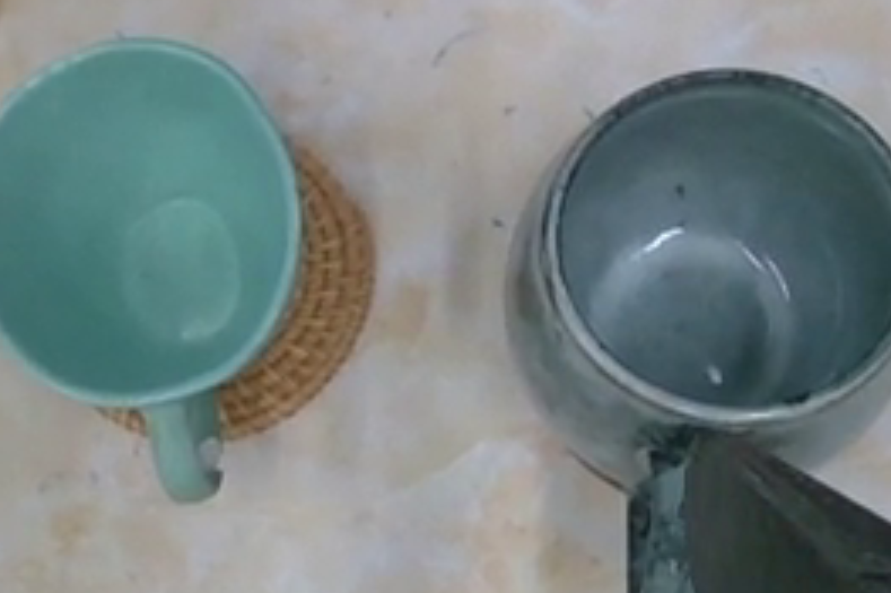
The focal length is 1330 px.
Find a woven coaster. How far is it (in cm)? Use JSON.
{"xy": [330, 310], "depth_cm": 37.9}
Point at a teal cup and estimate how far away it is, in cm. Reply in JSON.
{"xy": [133, 218], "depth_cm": 38.2}
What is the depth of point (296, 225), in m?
0.320
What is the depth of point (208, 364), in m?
0.339
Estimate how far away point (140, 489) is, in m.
0.377
